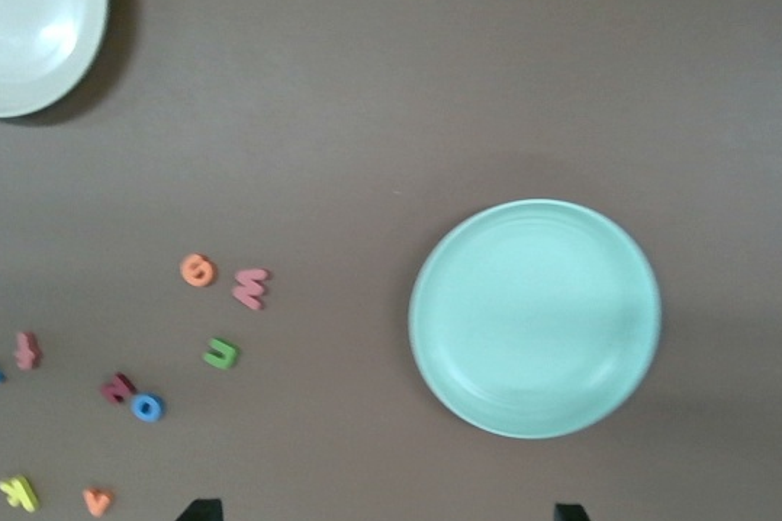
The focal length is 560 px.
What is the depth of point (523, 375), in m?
0.48
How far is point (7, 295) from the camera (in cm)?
49.9
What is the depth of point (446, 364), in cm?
48.1
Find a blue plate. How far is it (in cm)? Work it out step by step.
Pixel: (534, 317)
Opposite edges: (409, 319), (659, 319)
Size in pixels = 659 - 409 = 250 px
Actual size: about 20.1 cm
Distance from the camera = focal length * actual size / size in pixels = 560 * 20.1 / 250 = 45.0 cm
